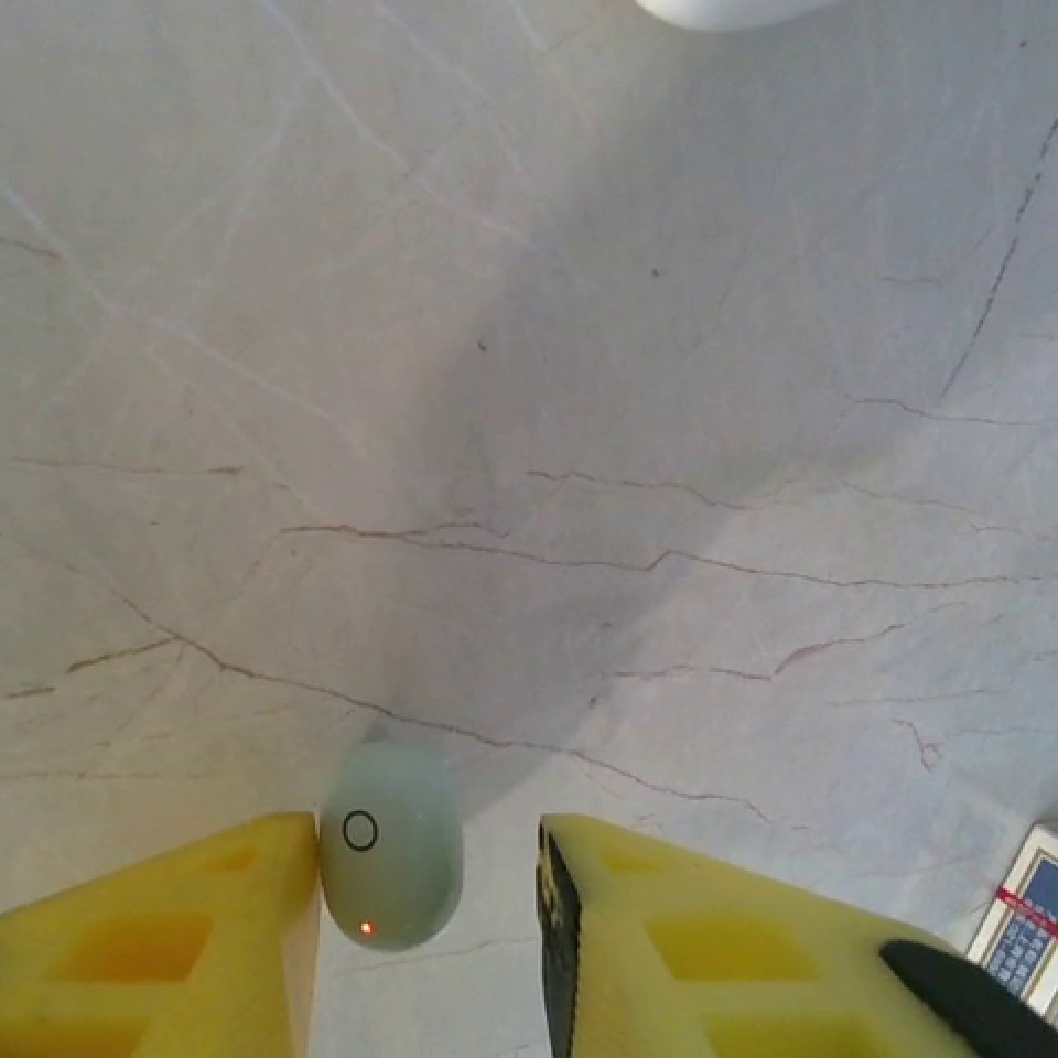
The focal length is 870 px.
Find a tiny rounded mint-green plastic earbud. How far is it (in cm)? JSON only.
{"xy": [389, 821], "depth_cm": 9.0}
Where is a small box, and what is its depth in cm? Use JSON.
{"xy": [1054, 935], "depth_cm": 18.5}
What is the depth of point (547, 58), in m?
0.081
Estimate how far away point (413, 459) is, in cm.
8.9
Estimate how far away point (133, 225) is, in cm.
7.0
